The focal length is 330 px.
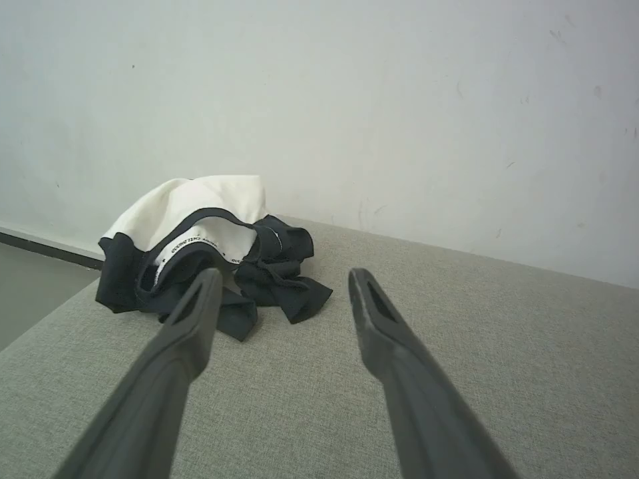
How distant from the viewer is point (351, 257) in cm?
44.5

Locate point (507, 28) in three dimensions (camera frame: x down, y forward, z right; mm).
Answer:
(-321, 502, 286)

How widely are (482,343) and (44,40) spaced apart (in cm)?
99.8

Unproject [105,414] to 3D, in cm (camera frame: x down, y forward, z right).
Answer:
(3.1, 5.6, -3.8)

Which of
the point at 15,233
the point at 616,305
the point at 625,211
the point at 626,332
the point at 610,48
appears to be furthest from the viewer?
the point at 15,233

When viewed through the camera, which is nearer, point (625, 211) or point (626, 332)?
point (626, 332)

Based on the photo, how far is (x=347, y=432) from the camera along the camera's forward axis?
24.3 centimetres

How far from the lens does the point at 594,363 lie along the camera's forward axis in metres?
0.318

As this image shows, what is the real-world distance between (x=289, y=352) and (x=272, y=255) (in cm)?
9.1

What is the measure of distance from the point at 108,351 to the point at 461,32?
25.07 inches

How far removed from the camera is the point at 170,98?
66.8 cm

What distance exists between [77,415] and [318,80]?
1.915ft

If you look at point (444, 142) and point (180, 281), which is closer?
point (180, 281)

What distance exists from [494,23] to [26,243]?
55.23 inches

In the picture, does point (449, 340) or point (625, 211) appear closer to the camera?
point (449, 340)

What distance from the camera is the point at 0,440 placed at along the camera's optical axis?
0.726 ft

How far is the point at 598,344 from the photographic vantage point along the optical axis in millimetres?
346

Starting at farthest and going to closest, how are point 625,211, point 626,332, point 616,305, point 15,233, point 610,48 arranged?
point 15,233, point 625,211, point 610,48, point 616,305, point 626,332

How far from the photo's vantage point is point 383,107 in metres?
0.593

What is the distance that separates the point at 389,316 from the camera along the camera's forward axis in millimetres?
86

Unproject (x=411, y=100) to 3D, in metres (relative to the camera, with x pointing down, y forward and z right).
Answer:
(-0.241, 0.578, 0.158)

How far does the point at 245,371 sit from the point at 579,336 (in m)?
0.338

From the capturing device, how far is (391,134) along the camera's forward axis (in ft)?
2.001
